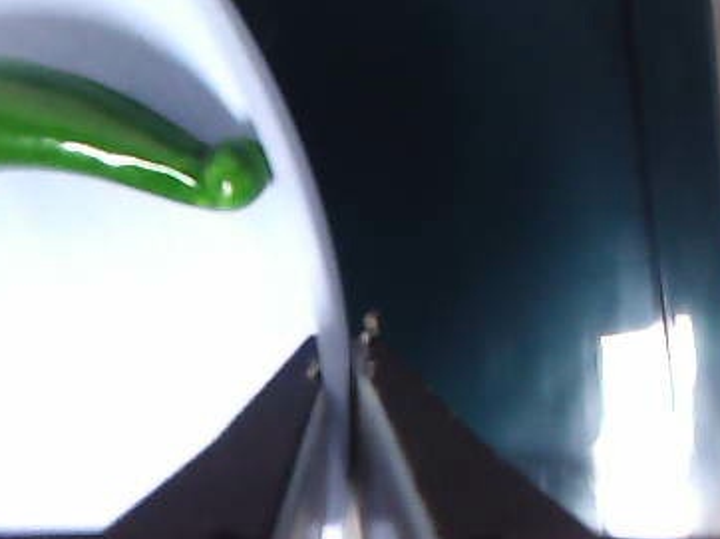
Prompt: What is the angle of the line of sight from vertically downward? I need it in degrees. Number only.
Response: 31

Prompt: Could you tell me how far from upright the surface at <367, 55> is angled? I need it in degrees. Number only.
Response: 89

